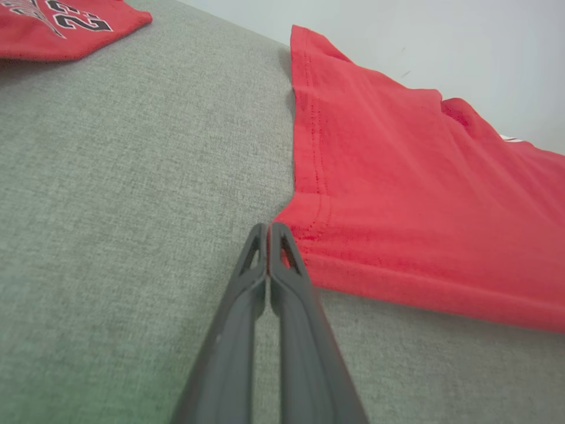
The photo places the red cloth at pixel x=447, y=206 at a depth of 19 centimetres.
From the lens, the spot at x=372, y=342 is about 12 centimetres away.
The spot at x=176, y=67 is at a depth of 18 centimetres.
The z-distance from the camera to the spot at x=109, y=236 is 10 centimetres.
Of the spot at x=366, y=229 and the spot at x=548, y=297, the more remote from the camera is the spot at x=548, y=297.
The spot at x=86, y=107 has a depth from the camera of 13 centimetres.
Measured point to point, the red cloth at pixel x=447, y=206 and the spot at x=356, y=218 are 8 centimetres apart.
